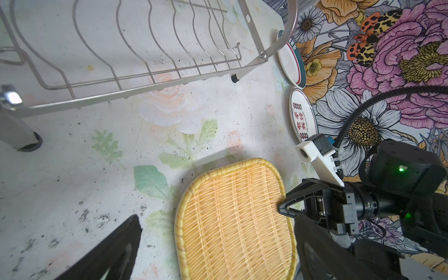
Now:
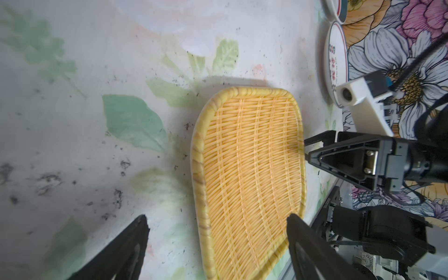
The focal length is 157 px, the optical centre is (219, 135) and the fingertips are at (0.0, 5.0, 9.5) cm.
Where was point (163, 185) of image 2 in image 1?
[166, 222]
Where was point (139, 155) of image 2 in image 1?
[151, 202]
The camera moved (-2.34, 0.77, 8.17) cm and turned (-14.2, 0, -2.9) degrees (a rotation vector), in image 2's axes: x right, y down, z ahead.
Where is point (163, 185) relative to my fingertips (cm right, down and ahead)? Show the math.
Same point in image 1: (166, 222)
Lens distortion: small, but non-square pixels can throw off triangulation
Depth ≈ 12.7 cm
Right of the camera ≈ -4.5 cm
Down from the camera ≈ 3.8 cm
From the fingertips = (right, down, depth) - fingertips = (-4.5, 3.8, 12.7) - (0.0, 5.0, 9.5) = (-4.5, -1.2, 3.2) cm
Would closing now pinch that exact spot? no
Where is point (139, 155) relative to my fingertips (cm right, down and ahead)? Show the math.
Same point in image 1: (151, 202)
Lens distortion: small
Without the rotation = (151, 202) rotated by (14.2, 0, 2.9) degrees = (153, 156)
Shift in x = 153 - 139 = 14 px
Pixels from centre = 153 - 219 = -66 px
Depth = (focal length · move right - pixels from centre · move ahead) / shift = (157 · (-2.34) - (-66) · 8.17) / 14 = (-367.38 - (-539.22)) / 14 = 171.84 / 14 = 12.3 cm
Right of the camera = (x - centre x) · depth / focal length = (139 - 219) · 12.3 / 157 = -6.3 cm
Down from the camera = (y - centre y) · depth / focal length = (155 - 135) · 12.3 / 157 = 1.6 cm
From the fingertips = (right, down, depth) - fingertips = (-6.3, 1.6, 12.3) - (0.0, 5.0, 9.5) = (-6.3, -3.4, 2.8) cm
Would closing now pinch that exact spot? no
